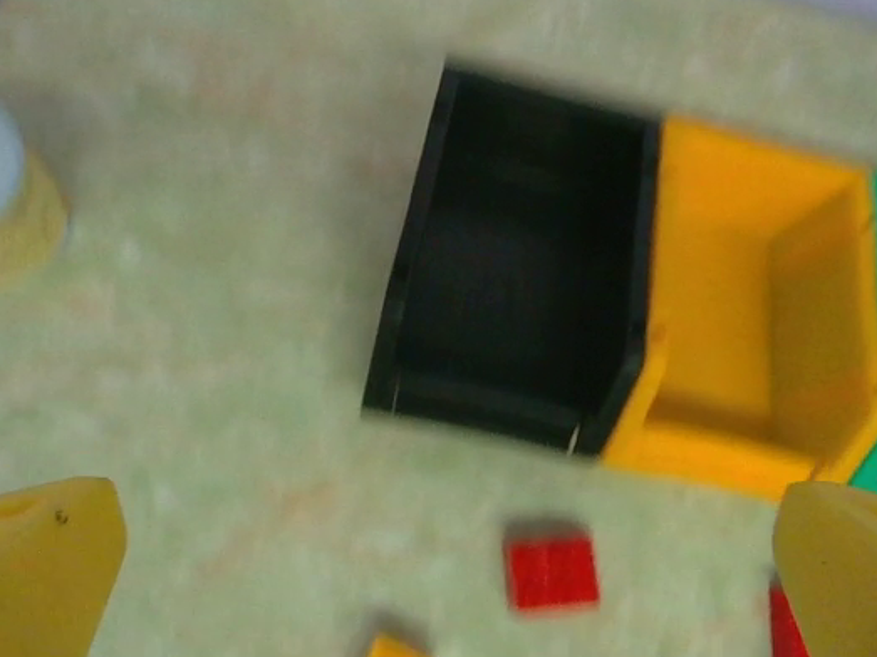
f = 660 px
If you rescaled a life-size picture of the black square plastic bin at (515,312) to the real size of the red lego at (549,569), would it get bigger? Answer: No.
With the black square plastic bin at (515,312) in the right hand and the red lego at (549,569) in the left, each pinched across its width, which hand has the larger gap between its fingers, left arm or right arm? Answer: Right arm.
